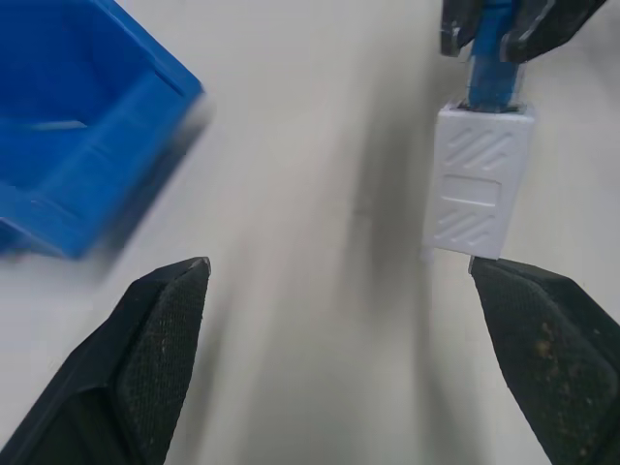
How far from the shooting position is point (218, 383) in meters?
0.140

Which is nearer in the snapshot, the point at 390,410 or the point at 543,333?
the point at 543,333

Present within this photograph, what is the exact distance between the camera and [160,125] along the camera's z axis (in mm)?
182

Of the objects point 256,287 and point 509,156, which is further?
point 256,287

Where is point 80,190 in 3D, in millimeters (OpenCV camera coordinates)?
(-92, -17, 151)

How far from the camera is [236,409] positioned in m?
0.134

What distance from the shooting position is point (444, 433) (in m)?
0.125

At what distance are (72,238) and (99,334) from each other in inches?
3.95

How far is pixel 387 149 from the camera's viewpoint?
0.206 m

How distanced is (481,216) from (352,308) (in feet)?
0.247

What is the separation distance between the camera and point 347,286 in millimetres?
162

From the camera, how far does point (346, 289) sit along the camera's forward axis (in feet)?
0.528

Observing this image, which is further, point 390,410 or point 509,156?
point 390,410

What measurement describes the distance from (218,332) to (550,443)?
0.115 meters

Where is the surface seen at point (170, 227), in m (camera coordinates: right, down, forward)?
(-0.069, -0.003, 0.187)

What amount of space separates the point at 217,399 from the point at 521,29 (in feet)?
0.457

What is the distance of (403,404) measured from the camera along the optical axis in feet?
0.434

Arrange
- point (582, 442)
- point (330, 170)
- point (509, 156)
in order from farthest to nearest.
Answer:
point (330, 170)
point (509, 156)
point (582, 442)

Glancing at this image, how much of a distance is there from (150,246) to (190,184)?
41 millimetres

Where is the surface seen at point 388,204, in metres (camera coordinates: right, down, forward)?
(0.038, -0.014, 0.183)

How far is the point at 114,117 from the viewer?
0.168 meters

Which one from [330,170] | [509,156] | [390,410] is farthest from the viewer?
[330,170]
